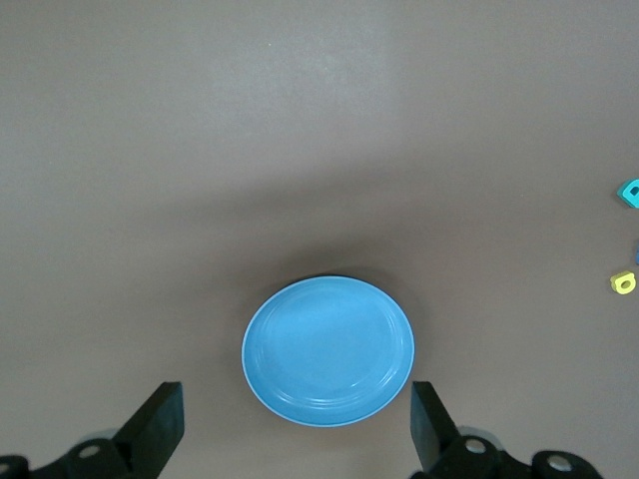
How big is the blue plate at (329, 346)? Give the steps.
Real size ~ 19.7 cm
Edges: (242, 351), (413, 351)
Apparent size = 413 - 242 = 171 px
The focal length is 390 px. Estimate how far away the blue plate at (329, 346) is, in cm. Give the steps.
Distance = focal length * real size / apparent size = 390 * 19.7 / 171 = 44.9 cm
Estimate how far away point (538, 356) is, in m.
0.488
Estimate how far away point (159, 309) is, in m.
0.440
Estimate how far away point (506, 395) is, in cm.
50.3
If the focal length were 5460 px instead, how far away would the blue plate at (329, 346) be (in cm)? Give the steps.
Distance = focal length * real size / apparent size = 5460 * 19.7 / 171 = 629.0 cm
